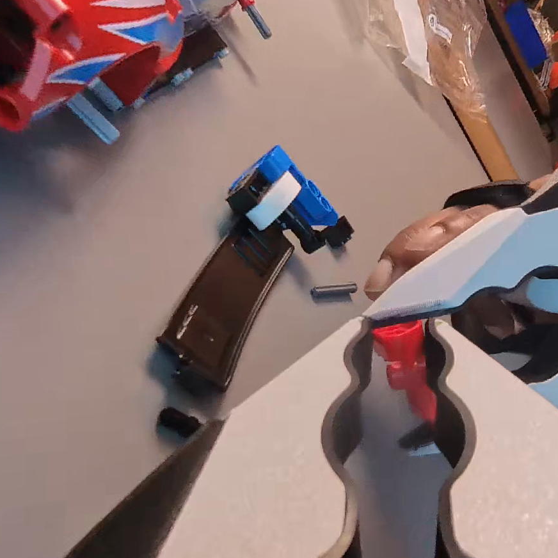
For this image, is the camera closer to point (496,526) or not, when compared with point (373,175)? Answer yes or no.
Yes
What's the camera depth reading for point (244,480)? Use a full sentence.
Point (244,480) lies at roughly 82 mm from the camera.
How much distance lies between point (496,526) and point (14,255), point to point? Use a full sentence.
A straight line from point (496,526) to point (14,255) would be 124 mm long.
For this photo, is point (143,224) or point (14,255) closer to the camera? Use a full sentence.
For point (143,224) versus point (14,255), closer to the camera is point (14,255).
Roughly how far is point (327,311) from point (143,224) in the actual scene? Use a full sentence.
Measured in 3D, the distance from point (327,311) to point (143,224) is 84 mm.
